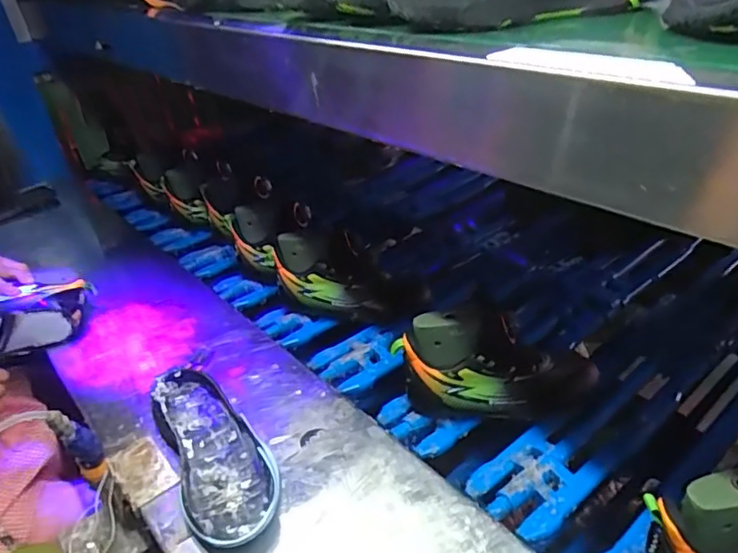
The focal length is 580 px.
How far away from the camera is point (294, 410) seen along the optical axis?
0.669 metres

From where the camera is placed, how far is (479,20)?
1.547 ft

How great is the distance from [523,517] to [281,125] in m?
1.119

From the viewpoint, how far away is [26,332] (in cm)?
79.5

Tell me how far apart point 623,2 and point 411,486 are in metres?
0.471

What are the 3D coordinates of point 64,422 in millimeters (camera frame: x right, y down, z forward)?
(-285, 136, 544)

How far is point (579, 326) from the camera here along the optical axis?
833 millimetres

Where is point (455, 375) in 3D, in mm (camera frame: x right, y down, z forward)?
(96, 110, 645)

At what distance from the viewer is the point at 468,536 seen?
515 millimetres

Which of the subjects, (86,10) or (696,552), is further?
(86,10)

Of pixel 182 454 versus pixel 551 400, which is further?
pixel 551 400

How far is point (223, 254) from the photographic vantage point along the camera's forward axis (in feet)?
3.524

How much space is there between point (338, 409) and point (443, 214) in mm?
661

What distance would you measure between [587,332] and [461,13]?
526mm

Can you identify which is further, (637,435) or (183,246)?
(183,246)

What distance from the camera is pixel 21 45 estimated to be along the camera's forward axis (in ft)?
4.102

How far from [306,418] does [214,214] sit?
0.537 metres

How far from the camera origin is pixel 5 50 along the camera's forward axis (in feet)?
4.136

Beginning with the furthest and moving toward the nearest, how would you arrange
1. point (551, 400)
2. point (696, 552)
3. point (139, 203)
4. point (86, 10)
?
point (139, 203), point (86, 10), point (551, 400), point (696, 552)

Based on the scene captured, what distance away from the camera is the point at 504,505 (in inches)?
22.61

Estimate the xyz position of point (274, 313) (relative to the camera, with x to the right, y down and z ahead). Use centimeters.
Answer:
(-14.6, 5.7, 90.6)

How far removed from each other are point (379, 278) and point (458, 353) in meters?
0.254

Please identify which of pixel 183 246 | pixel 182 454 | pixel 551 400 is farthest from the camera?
pixel 183 246
